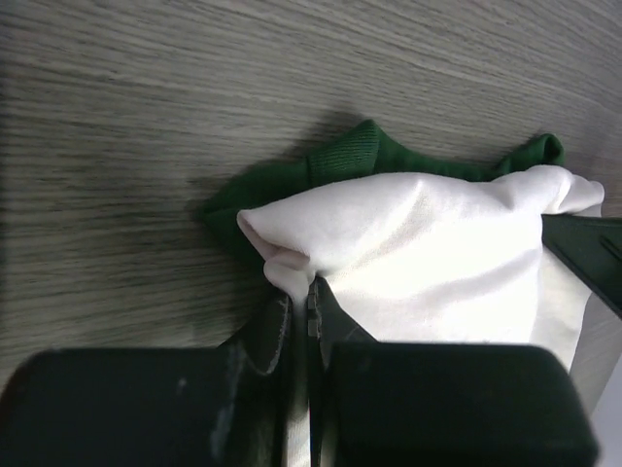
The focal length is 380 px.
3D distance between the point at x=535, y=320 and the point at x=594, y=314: 23 cm
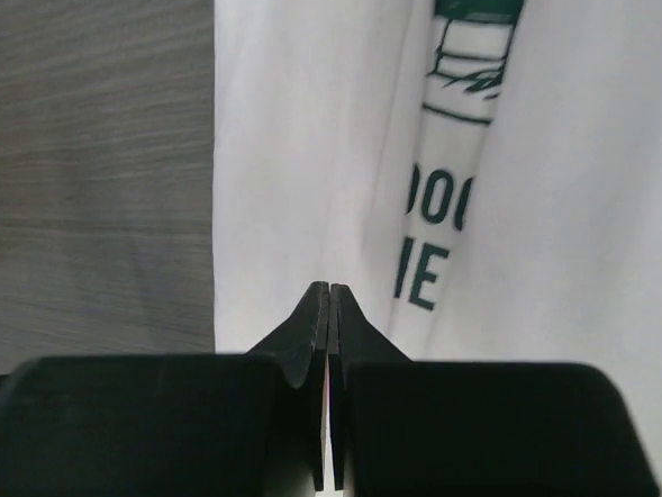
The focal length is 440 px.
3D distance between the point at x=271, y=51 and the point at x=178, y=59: 5 cm
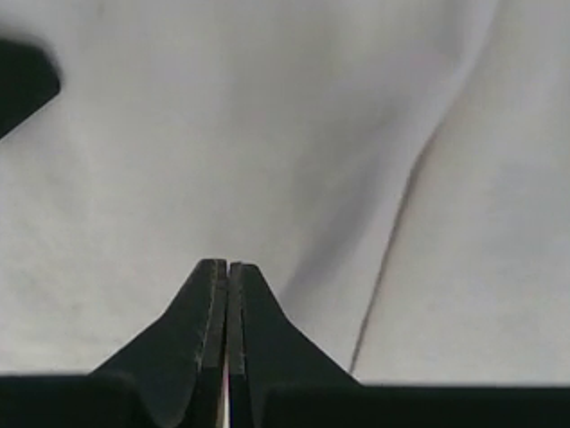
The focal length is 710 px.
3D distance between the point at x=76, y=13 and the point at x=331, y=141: 7 cm
